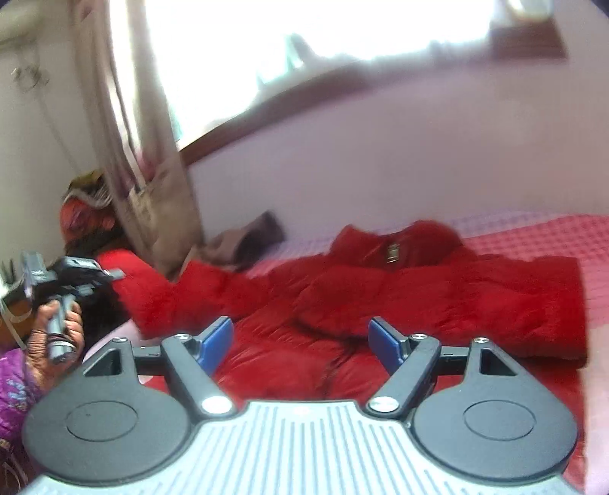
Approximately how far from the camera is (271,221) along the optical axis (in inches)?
31.14

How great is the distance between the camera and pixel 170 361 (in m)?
0.067

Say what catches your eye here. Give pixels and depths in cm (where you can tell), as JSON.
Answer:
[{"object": "pink checked bedspread", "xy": [563, 236]}, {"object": "bulky red padded coat", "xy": [400, 301], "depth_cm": 30.6}]

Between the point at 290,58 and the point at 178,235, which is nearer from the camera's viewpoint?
the point at 290,58

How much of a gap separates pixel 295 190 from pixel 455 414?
0.704m

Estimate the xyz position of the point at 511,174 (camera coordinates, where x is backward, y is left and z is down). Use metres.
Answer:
(-0.428, -0.403, -0.143)

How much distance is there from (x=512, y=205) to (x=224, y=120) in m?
0.762

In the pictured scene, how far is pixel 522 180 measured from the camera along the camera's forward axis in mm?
417

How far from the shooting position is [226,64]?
77.6cm

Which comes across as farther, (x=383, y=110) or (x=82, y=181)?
(x=82, y=181)

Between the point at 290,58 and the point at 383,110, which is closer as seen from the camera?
the point at 383,110

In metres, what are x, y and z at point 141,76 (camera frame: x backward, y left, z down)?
(-0.743, 0.568, -0.606)

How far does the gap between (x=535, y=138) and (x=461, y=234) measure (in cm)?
25.6

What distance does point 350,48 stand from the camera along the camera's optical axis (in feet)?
1.734

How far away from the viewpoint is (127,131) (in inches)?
30.75

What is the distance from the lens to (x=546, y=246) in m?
0.353

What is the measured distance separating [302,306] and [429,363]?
0.294m

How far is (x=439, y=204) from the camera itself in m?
0.541
